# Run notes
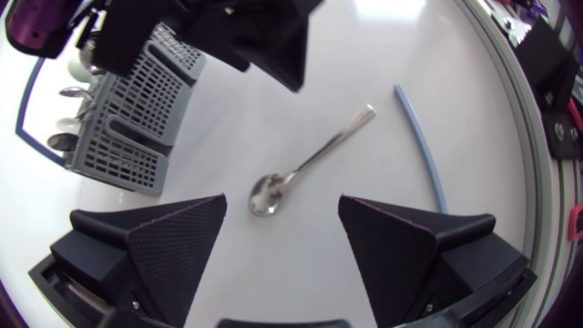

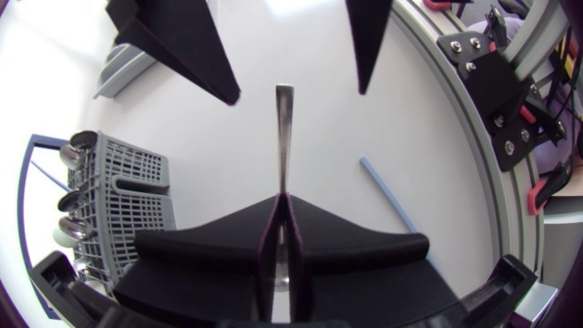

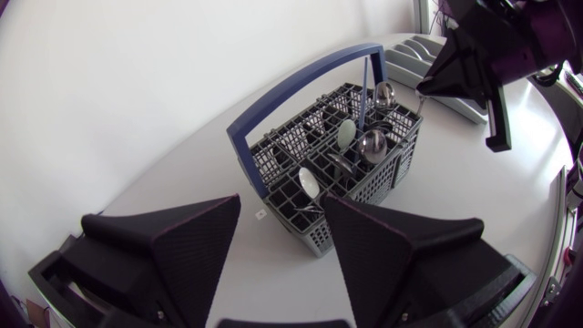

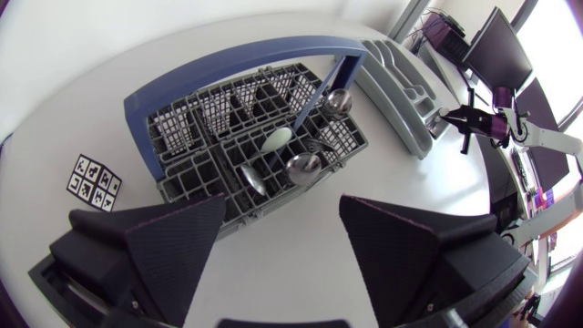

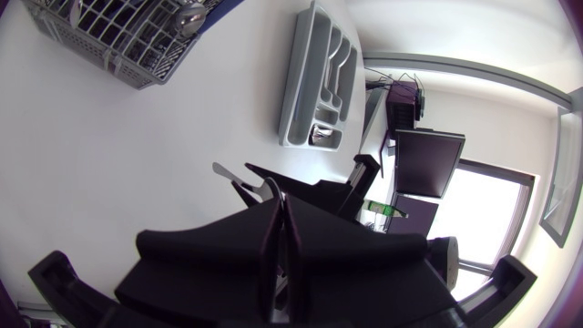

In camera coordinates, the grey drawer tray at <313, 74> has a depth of 48 centimeters.
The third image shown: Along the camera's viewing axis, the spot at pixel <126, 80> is 41 centimeters out.
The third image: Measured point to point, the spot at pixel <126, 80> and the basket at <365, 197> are 60 centimeters apart.
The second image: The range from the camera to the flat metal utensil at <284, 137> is 12 centimeters.
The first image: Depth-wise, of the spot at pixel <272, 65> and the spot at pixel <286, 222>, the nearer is the spot at pixel <272, 65>.
